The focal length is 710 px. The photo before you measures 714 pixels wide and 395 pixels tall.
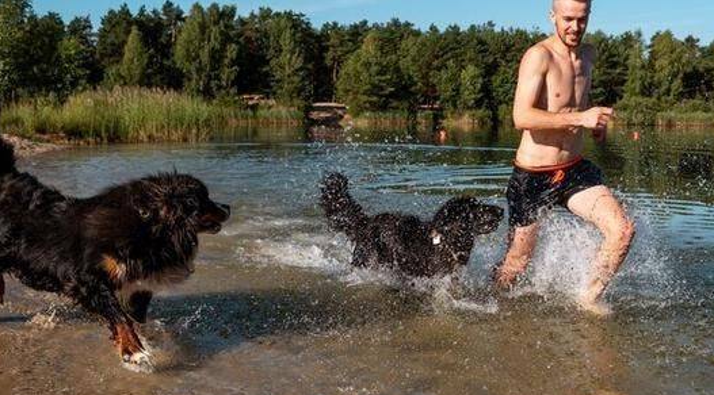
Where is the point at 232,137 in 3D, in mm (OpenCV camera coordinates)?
(-5658, -2764, 32756)

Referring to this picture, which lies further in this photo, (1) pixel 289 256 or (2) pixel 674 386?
(1) pixel 289 256

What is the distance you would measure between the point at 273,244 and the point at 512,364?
435 centimetres

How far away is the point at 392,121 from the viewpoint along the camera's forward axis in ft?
217

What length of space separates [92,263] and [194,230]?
0.60 meters

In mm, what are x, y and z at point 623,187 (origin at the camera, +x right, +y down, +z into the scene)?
(5399, -201, 13977)

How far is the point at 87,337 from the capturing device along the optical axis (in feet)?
16.0

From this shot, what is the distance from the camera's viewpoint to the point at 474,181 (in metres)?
15.0

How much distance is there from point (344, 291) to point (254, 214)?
413 centimetres

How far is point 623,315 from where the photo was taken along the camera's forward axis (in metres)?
5.31

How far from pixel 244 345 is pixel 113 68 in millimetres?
77305

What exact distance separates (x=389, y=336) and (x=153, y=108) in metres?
24.7

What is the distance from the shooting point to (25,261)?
4.68 metres

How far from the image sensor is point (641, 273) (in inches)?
262

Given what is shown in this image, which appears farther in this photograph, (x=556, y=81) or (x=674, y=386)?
(x=556, y=81)

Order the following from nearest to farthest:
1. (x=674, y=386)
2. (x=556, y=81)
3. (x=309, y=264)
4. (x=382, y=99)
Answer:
(x=674, y=386), (x=556, y=81), (x=309, y=264), (x=382, y=99)

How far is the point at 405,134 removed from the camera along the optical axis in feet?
146

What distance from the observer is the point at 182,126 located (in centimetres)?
2836

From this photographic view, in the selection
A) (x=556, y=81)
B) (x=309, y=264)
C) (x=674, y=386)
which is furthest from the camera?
(x=309, y=264)

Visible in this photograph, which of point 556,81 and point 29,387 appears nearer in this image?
point 29,387

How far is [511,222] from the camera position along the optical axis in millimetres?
5714

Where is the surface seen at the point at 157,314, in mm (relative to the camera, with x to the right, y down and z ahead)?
(-1484, 874, 5470)

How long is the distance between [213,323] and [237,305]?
53cm
